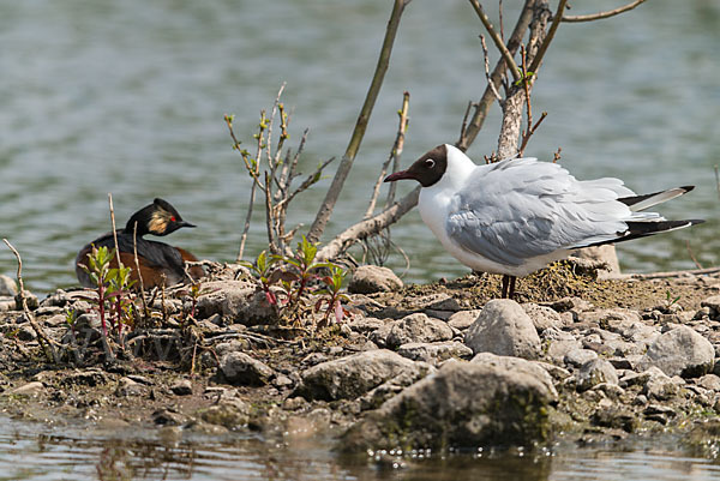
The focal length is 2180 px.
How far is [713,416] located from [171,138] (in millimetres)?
21513

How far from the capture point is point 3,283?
1769 cm

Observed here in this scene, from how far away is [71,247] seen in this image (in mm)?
21656

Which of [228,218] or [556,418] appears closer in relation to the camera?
[556,418]

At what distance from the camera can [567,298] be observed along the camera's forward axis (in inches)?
570

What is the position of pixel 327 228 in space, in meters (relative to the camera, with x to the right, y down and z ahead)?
(-0.35, -0.13, 23.00)

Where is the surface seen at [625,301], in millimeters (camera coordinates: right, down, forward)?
(1842, 424, 15094)

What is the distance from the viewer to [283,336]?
1275cm

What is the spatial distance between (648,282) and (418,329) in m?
4.34

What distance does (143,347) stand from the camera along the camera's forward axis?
12445 millimetres

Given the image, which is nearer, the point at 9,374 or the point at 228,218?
the point at 9,374

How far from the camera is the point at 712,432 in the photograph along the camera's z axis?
10789mm

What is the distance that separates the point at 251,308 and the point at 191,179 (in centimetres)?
1459

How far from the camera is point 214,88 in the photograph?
38.2 metres

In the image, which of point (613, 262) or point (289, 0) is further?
point (289, 0)

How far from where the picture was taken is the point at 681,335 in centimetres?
1188

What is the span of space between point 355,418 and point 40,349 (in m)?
2.81

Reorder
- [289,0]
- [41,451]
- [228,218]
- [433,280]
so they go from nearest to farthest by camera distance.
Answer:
[41,451]
[433,280]
[228,218]
[289,0]

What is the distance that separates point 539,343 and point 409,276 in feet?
25.9

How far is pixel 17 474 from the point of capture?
30.8ft

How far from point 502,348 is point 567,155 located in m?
18.0

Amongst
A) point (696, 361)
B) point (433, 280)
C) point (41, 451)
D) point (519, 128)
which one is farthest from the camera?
point (433, 280)

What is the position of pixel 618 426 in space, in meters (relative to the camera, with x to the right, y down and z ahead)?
(1.28, 0.92, 10.78)
